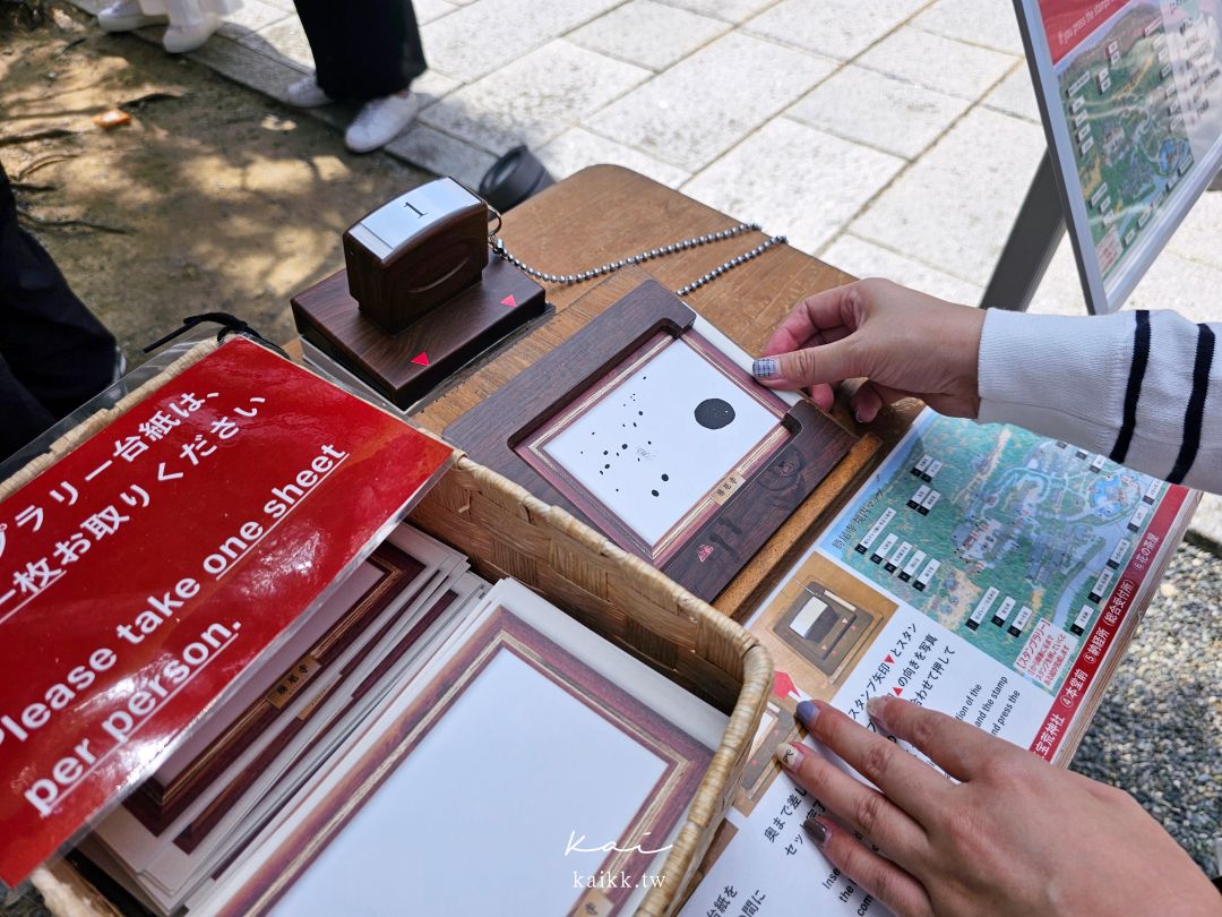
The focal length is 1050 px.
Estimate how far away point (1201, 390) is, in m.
0.584
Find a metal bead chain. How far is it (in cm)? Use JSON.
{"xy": [651, 257], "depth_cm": 78.1}
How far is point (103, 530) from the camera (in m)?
0.484
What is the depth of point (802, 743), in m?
0.541
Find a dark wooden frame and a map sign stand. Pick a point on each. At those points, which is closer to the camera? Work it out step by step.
Dark wooden frame: pixel (584, 371), depth: about 63.7 cm
Map sign stand: pixel (1027, 245), depth: about 86.3 cm
Comparison: 63.7 < 86.3
Closer: dark wooden frame
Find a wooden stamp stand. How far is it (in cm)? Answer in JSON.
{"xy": [416, 293], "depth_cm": 64.8}
